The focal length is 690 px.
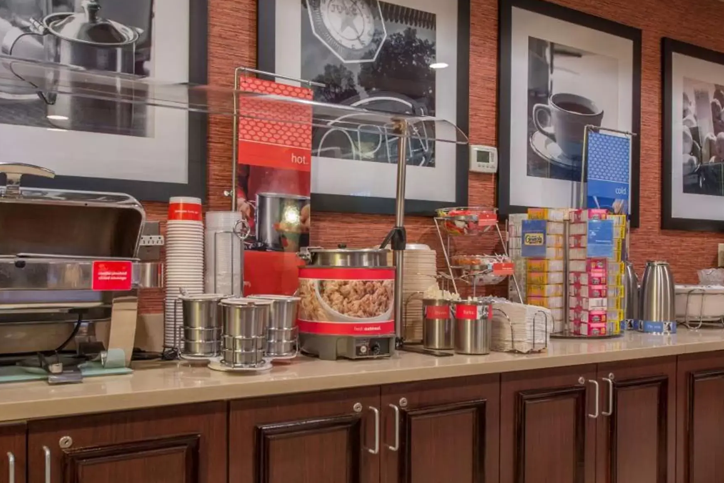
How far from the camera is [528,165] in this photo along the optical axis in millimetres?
2948

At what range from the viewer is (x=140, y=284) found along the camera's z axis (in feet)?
5.31

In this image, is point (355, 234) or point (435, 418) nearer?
point (435, 418)

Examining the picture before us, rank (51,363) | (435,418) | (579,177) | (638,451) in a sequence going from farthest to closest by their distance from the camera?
1. (579,177)
2. (638,451)
3. (435,418)
4. (51,363)

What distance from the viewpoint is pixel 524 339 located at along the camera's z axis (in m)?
2.08

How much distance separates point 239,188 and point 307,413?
82 centimetres

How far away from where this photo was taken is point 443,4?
2.71 m

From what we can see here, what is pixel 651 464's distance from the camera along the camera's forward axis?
7.46 ft

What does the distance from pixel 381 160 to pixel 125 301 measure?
119 centimetres

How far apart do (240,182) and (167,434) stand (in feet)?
3.04

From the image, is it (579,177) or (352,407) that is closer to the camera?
(352,407)

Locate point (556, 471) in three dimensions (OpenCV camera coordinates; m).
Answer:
(0.58, 0.69, 2.03)

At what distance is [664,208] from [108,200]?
2.78 meters

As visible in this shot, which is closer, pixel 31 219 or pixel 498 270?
pixel 31 219

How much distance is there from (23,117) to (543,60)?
2.10m

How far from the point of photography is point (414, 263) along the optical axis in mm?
2255

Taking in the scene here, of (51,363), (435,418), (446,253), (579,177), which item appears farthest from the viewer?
(579,177)

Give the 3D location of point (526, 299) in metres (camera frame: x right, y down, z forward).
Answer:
(0.61, 0.22, 2.57)

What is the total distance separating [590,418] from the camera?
2.11 meters

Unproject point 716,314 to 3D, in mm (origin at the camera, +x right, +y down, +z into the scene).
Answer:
(1524, 317, 2961)

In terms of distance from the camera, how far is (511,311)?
2.10 m

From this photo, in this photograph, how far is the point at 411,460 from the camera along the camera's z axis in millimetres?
1748

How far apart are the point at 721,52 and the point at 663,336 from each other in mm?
1934
